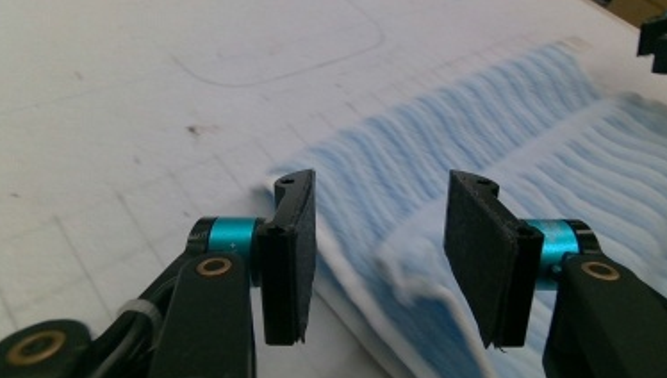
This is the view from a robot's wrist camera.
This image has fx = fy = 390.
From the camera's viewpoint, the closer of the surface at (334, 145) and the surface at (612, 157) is the surface at (334, 145).
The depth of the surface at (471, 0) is thirty-five centimetres.
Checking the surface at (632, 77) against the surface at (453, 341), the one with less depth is the surface at (453, 341).
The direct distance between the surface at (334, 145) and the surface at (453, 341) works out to ten centimetres.
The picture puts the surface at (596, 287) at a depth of six centimetres.
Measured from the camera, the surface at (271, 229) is seven centimetres away.
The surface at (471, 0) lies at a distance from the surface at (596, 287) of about thirty-six centimetres.
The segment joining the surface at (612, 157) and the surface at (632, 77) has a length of seventeen centimetres.
